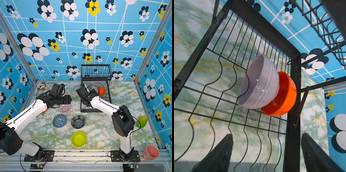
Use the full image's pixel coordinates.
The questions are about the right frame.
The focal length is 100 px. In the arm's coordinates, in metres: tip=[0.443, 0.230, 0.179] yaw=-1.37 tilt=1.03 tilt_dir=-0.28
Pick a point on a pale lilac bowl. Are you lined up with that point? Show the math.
Pale lilac bowl: at (260, 83)
Going straight down, the gripper lands at: (221, 132)
Error right in the picture: about 0.020 m
Error up in the picture: about 0.074 m
Picture right, in the arm's axes = (cos(yaw), sin(yaw)) = (cos(-1.37), sin(-1.37)) = (0.199, -0.980)
Picture up, in the arm's axes = (-sin(yaw), cos(yaw)) = (0.980, 0.199)
Move = error right * picture right + error up * picture up = 0.020 * (0.199, -0.980) + 0.074 * (0.980, 0.199) = (0.076, -0.005) m
Goal = tip + move = (0.443, 0.230) + (0.076, -0.005) = (0.519, 0.225) m
Distance to move = sqrt(0.076^2 + (-0.005)^2) = 0.076 m
Lined up (within 0.02 m)? 0.076 >= 0.02, so no
